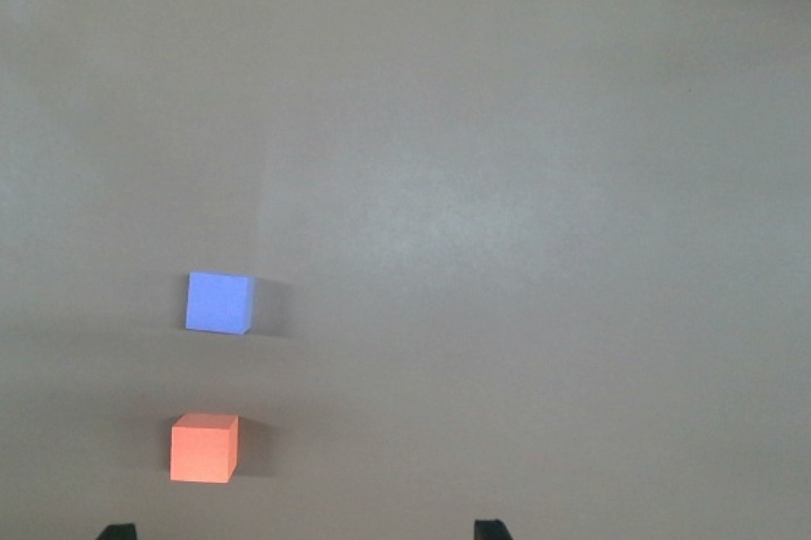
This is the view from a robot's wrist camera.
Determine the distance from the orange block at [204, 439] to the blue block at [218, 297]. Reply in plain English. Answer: Going straight from the orange block at [204, 439] to the blue block at [218, 297] covers 16 cm.
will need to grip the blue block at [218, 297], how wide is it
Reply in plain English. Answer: In reality, the blue block at [218, 297] is 7 cm wide.
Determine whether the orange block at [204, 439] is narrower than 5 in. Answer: yep
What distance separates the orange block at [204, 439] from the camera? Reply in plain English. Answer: The distance between the lens and the orange block at [204, 439] is 62 cm.
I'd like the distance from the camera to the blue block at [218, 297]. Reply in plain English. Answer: The blue block at [218, 297] appears at a camera distance of 60 cm.
